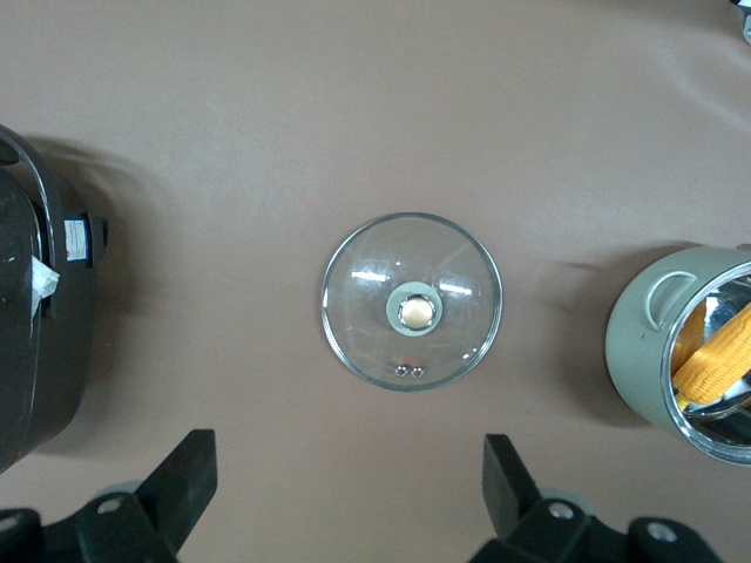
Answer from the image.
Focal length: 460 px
Question: For the lid, is its width over 6 inches? Answer in JSON.
Answer: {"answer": true}

Question: Could you work out the distance between the pot at column 640, row 353 and the corn at column 718, row 353? Measure in inches. Answer in JSON.
Answer: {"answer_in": 3.9}

